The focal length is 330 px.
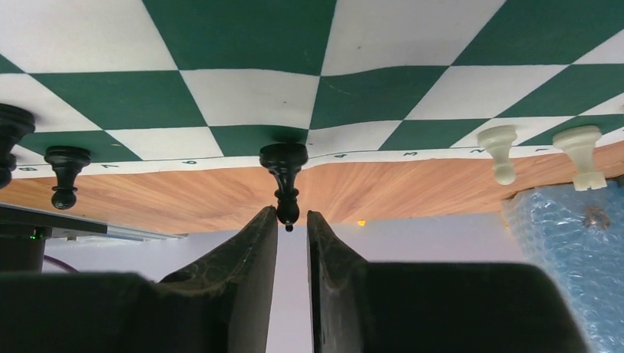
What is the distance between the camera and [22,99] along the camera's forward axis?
9.1 cm

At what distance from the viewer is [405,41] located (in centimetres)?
8.0

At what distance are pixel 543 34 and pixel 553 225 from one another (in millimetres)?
283

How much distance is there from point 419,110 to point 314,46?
57mm

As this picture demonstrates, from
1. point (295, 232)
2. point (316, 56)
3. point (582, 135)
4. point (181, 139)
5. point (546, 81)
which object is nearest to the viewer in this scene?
point (316, 56)

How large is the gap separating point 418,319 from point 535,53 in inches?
3.55

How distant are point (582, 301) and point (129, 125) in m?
0.363

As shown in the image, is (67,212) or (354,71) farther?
(67,212)

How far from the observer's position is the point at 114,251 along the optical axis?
0.567 metres

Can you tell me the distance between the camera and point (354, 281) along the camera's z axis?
33 millimetres

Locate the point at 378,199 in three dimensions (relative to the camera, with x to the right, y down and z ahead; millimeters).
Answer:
(63, 22, 318)

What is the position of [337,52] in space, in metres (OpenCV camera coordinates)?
(0.006, -0.031, 0.081)

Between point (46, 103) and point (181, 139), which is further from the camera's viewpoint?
point (181, 139)

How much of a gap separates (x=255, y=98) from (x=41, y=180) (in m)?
0.152

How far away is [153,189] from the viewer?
0.215 meters

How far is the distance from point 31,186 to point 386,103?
203mm

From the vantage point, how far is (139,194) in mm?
225

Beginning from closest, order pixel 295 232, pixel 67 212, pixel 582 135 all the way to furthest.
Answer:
pixel 582 135
pixel 67 212
pixel 295 232

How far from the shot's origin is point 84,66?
79 mm

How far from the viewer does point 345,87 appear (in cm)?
9.9

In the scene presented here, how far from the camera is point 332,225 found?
0.571 meters

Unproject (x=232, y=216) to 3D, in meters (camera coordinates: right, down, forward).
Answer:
(-0.086, 0.043, 0.355)

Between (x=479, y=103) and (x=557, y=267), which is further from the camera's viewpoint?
(x=557, y=267)
